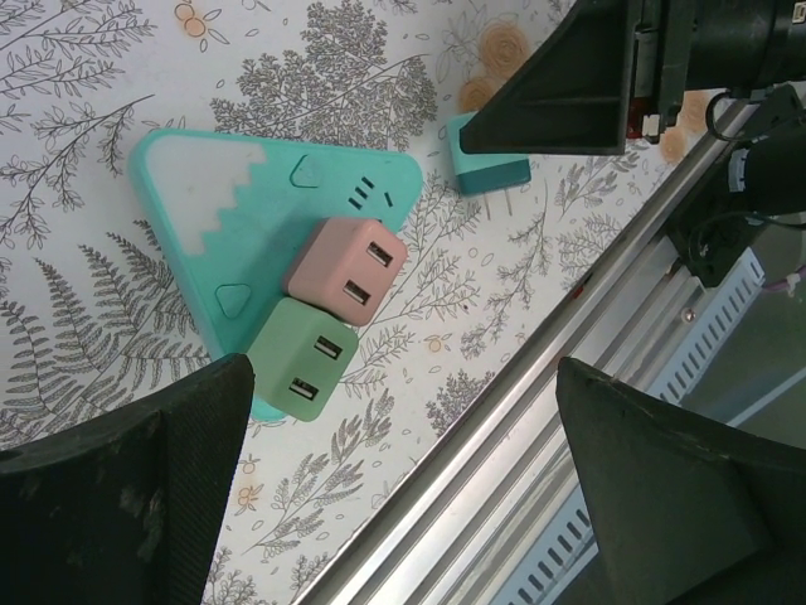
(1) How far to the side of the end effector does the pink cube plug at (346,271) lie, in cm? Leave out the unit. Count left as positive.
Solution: 2.2
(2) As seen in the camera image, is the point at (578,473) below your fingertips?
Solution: Yes.
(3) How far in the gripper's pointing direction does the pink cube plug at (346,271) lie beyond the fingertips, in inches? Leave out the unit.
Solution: 2.0
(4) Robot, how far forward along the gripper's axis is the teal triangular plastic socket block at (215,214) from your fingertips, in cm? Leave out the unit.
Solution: 8.0
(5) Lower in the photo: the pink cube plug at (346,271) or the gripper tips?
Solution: The gripper tips.
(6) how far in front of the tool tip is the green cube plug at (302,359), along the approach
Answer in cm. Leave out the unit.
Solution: 2.0
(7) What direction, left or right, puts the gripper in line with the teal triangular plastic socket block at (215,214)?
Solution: left
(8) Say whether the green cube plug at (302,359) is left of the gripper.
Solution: Yes.
